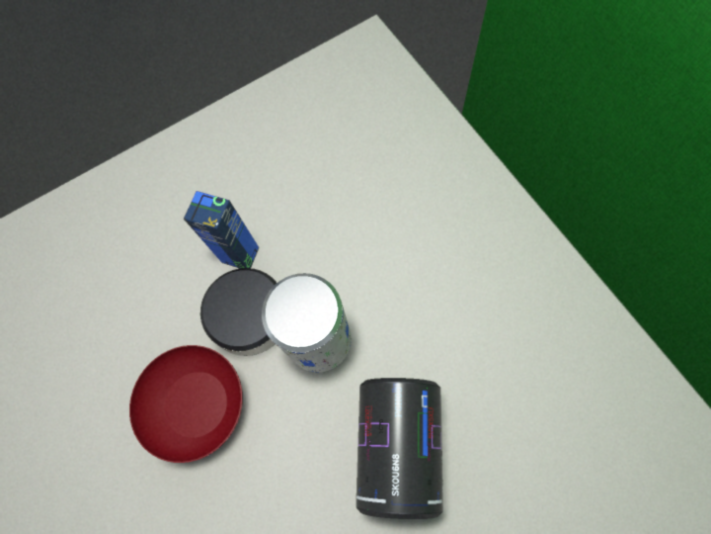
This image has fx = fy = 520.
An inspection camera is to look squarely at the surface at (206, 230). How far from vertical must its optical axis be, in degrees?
90
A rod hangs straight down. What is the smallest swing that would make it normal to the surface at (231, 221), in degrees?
90
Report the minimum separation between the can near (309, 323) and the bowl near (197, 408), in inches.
2.0
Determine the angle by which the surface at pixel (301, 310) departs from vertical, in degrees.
90
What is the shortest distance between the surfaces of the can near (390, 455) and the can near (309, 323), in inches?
1.3
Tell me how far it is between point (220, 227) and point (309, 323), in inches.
4.8
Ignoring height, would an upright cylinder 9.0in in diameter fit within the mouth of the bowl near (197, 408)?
no
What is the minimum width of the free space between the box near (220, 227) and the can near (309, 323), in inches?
2.9
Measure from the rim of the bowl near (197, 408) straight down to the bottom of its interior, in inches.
1.1
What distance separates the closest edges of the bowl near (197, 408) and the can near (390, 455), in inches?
4.3
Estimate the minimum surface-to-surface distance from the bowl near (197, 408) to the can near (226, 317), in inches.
0.2
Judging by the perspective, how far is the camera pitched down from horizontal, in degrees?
71
